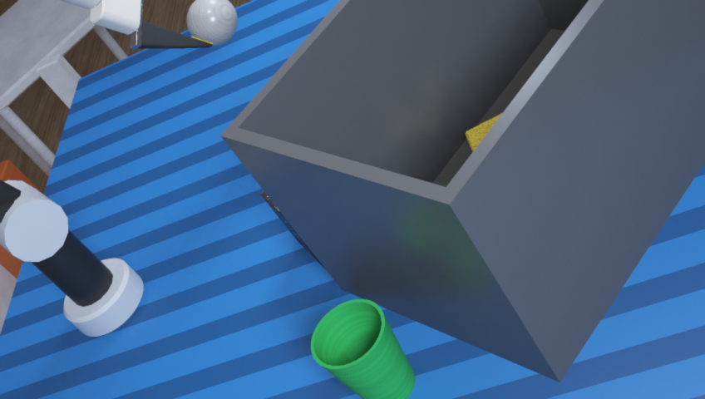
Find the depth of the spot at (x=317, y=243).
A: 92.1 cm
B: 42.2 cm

A

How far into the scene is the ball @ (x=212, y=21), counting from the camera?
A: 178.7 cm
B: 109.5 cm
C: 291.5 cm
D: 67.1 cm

B

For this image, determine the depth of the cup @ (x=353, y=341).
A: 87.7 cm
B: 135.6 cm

A

